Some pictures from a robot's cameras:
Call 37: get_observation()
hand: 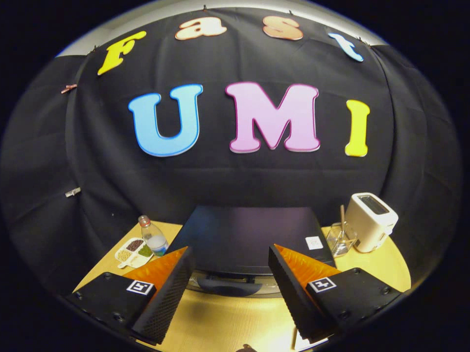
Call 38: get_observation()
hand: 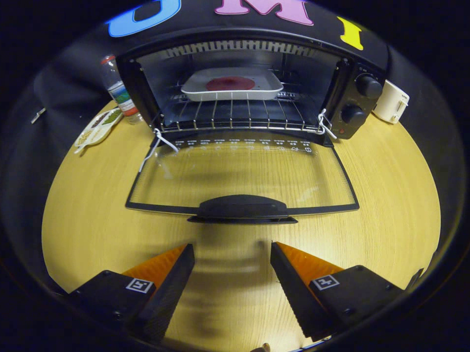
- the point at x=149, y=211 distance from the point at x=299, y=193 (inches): 8
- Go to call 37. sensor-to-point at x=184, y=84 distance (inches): 19
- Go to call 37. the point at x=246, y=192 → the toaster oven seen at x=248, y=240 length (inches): 12
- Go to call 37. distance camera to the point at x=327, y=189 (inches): 24
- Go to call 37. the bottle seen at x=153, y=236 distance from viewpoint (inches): 15
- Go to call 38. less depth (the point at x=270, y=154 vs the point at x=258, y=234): point at x=258, y=234
